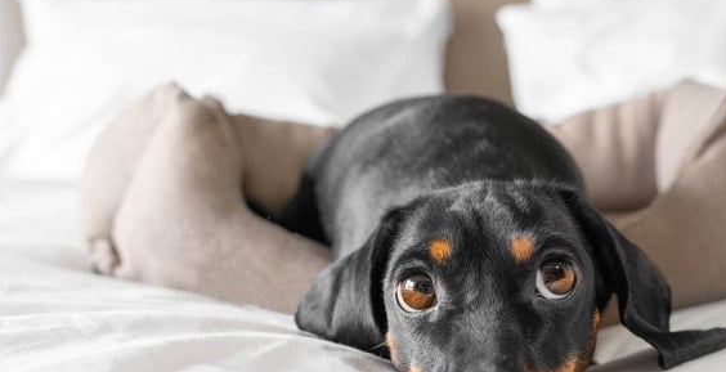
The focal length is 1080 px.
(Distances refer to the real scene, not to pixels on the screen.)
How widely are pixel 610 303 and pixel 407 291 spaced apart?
36 cm

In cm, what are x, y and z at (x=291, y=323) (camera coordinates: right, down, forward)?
(-8, 16, 125)

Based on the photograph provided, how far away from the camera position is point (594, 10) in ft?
8.76

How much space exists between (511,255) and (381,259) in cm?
17

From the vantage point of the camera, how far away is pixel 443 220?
1065 mm

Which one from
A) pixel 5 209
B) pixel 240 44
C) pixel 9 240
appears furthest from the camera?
pixel 240 44

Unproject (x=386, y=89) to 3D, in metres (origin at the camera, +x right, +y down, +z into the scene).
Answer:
(0.06, -0.23, 2.61)

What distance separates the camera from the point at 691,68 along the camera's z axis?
96.4 inches

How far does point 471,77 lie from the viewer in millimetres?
2952

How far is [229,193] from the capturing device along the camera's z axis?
1.48 metres

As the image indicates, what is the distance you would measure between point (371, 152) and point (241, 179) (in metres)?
0.26

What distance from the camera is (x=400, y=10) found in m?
2.80

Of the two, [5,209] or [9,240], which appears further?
[5,209]

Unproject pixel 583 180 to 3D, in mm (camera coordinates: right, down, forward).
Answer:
(347, -8, 1672)

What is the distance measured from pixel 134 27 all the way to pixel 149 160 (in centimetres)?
121

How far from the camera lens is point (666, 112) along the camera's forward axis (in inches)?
69.0

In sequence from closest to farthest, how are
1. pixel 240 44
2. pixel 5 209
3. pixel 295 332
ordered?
1. pixel 295 332
2. pixel 5 209
3. pixel 240 44

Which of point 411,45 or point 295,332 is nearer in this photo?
point 295,332

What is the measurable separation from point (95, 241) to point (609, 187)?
818mm

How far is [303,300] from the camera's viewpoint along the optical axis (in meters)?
1.17

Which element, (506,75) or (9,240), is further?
(506,75)

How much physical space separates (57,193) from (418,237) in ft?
4.40

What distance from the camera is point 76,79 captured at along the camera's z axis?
2595mm
